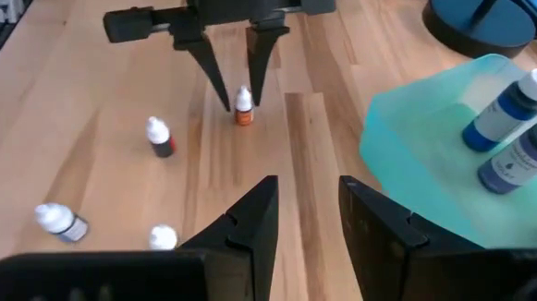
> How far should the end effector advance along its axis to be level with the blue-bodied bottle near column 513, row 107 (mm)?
162 mm
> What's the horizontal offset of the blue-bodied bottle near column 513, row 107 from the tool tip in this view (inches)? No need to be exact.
Right 8 in
